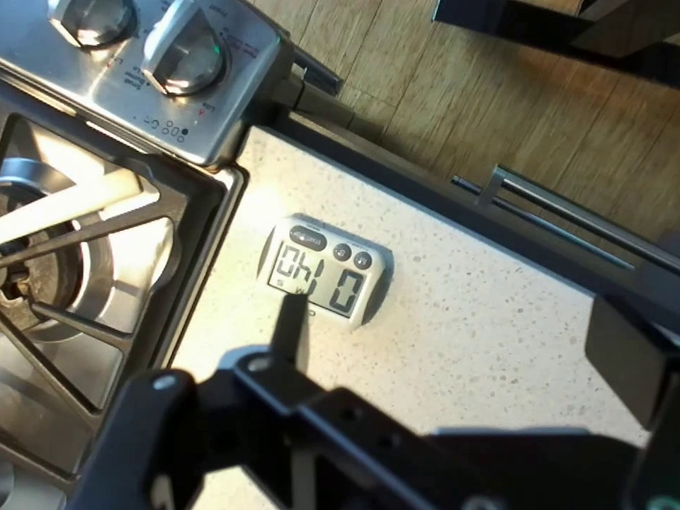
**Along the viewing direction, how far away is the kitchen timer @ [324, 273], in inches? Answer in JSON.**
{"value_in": 13.8}

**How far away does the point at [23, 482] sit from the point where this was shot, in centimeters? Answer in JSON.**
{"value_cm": 47.1}

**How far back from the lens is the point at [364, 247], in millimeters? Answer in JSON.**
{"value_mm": 347}

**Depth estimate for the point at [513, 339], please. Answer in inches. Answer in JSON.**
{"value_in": 13.9}

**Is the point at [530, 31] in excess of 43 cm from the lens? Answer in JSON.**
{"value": true}

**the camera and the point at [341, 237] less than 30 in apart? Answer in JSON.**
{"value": true}

